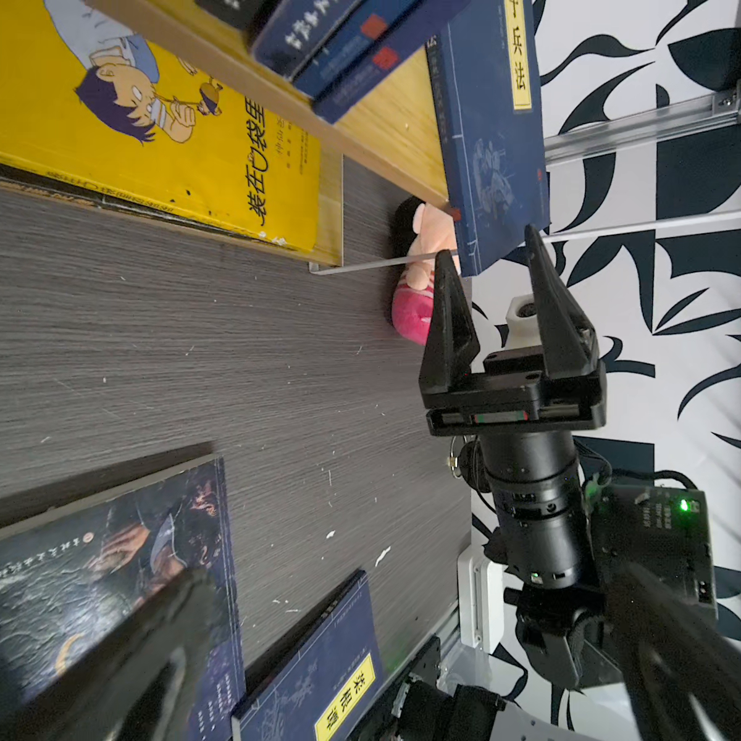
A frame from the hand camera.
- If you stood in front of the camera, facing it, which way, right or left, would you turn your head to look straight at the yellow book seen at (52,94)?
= right
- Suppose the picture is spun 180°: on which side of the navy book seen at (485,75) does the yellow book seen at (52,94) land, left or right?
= right
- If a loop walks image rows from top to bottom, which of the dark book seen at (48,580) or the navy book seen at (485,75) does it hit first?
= the navy book
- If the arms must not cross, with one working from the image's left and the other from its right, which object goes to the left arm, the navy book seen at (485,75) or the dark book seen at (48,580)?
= the dark book
